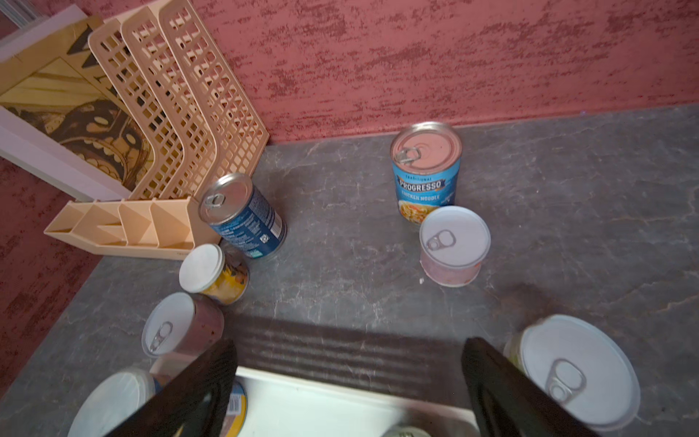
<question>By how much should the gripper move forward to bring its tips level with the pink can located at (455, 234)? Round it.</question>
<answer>About 18 cm.</answer>
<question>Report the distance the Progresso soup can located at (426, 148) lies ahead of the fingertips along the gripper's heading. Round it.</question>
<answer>About 24 cm.</answer>
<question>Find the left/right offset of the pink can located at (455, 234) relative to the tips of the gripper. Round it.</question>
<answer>13 cm right.</answer>
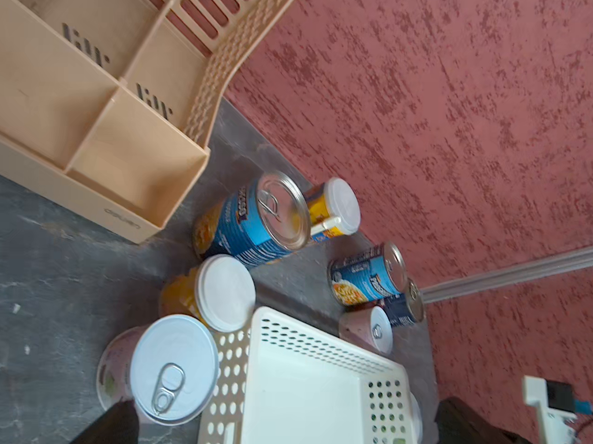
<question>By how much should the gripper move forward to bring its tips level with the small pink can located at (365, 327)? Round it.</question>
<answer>About 33 cm.</answer>
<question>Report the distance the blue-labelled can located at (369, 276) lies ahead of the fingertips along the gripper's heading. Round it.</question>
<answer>About 37 cm.</answer>
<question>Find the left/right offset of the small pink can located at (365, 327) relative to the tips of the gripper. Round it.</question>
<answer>13 cm right.</answer>
